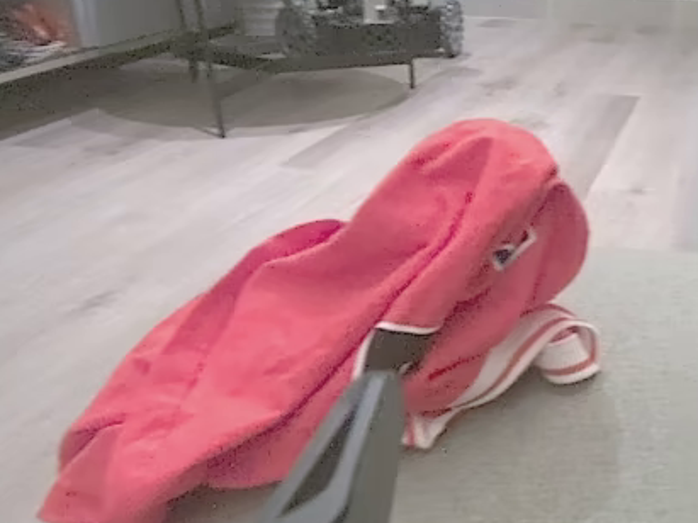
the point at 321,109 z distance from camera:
245.3 centimetres.
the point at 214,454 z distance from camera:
32.8 centimetres.
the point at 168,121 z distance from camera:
244.1 centimetres.
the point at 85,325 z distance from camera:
136.6 centimetres.
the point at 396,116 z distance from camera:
237.6 centimetres.
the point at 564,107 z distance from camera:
232.8 centimetres.
